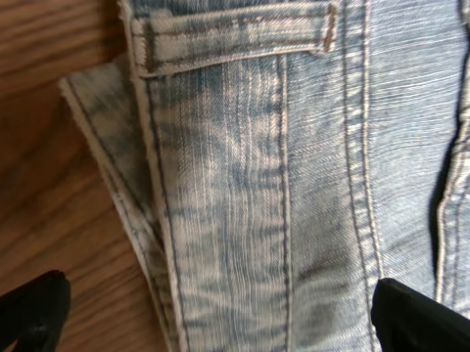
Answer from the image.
<question>Approach-axis distance from fingertips to the shorts at pixel x=302, y=196, please. Report lengths in millimeters. Tell me briefly.</question>
<answer>Around 45 mm forward.</answer>
<question>I need to center on the shorts at pixel x=302, y=196. Shift left or right? Tell me briefly.</question>
<answer>From what I can see, right.</answer>
<question>Estimate the vertical offset, in the end effector's frame, from the end-effector axis to the shorts at pixel x=302, y=196. Report lengths in millimeters. Answer in a sentence.</question>
<answer>Move 7 mm up.</answer>
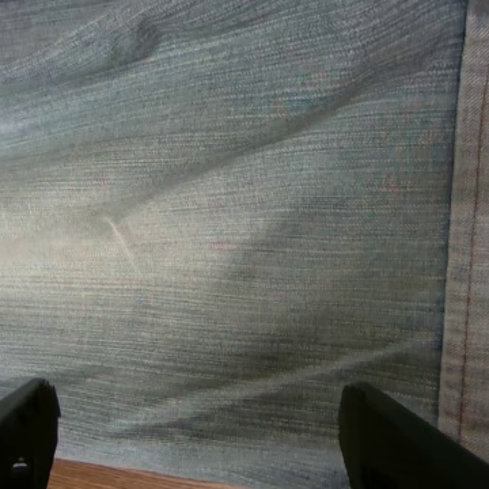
<question>Approach-axis distance from fingertips to the shorts at pixel x=173, y=204, please. Report lengths in millimeters. Tell me briefly.</question>
<answer>Around 102 mm forward.</answer>
<question>I need to center on the shorts at pixel x=173, y=204. Shift left or right? Tell me briefly.</question>
<answer>From what I can see, left.</answer>
<question>Estimate the vertical offset, in the end effector's frame, from the end-effector axis to the shorts at pixel x=173, y=204. Report lengths in millimeters. Answer in a sentence.</question>
<answer>Move 9 mm up.</answer>
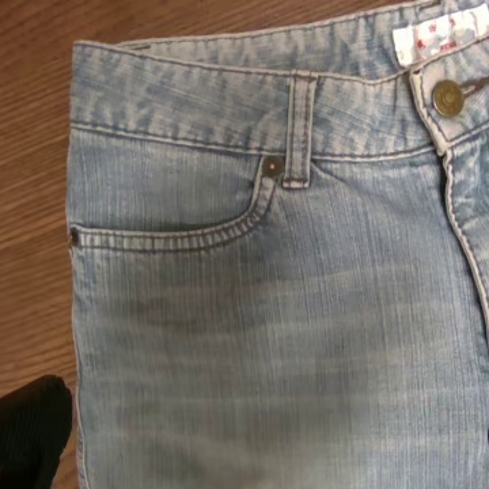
<question>Approach-axis distance from fingertips to the waistband button at pixel x=446, y=95, please. Report lengths in millimeters. Tell me briefly.</question>
<answer>Around 156 mm forward.</answer>
<question>I need to center on the waistband button at pixel x=446, y=95. Shift left or right? Tell me briefly.</question>
<answer>From what I can see, right.</answer>
<question>Estimate the vertical offset, in the end effector's frame, from the end-effector axis to the waistband button at pixel x=446, y=95. Report lengths in millimeters. Answer in a sentence.</question>
<answer>Move 43 mm up.</answer>
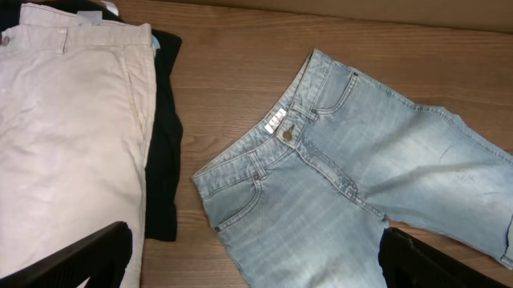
<question>Approach-axis distance from fingertips to the waistband at pixel x=276, y=128, please. Report lengths in millimeters. Tell me briefly.</question>
<answer>Around 368 mm forward.</answer>
<question>I need to center on the waistband at pixel x=276, y=128. Shift left or right? Tell me briefly.</question>
<answer>From what I can see, right.</answer>
